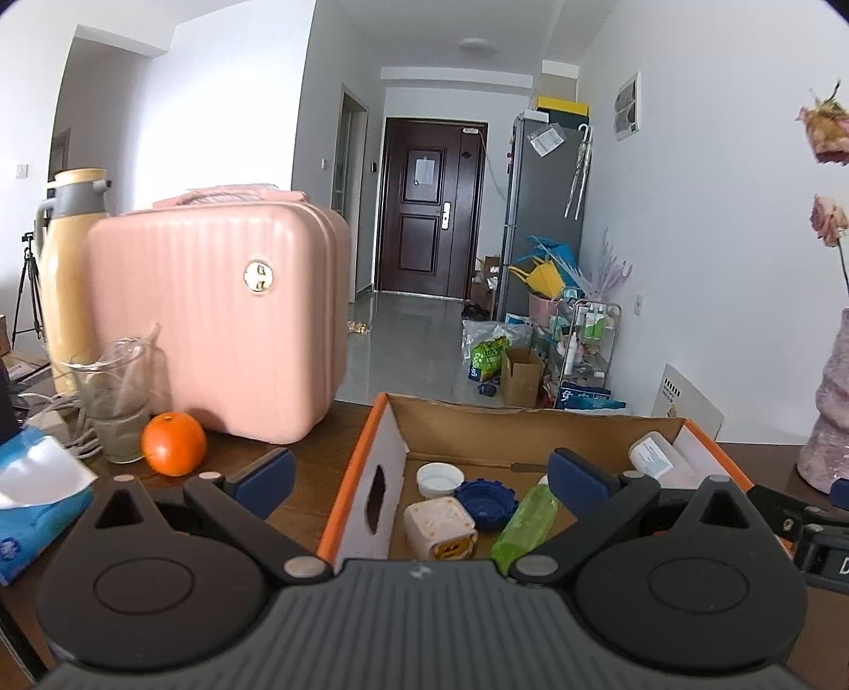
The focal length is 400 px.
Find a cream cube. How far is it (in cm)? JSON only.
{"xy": [440, 531], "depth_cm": 25.6}
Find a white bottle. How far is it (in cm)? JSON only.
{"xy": [655, 459], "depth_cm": 30.7}
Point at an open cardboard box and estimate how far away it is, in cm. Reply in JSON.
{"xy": [366, 456], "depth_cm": 27.7}
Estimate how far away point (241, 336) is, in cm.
33.1
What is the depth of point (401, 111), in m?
3.996
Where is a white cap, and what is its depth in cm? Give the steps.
Pixel: (438, 477)
Edge pixels: (416, 483), (464, 475)
Span in pixels = √((464 - 416)² + (483 - 475)²) = 49 px
True span ≈ 4.4 cm
Distance from the camera = focal length · true span / span in pixels = 400 · 4.4 / 49 = 35.9 cm
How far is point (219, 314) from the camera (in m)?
0.325
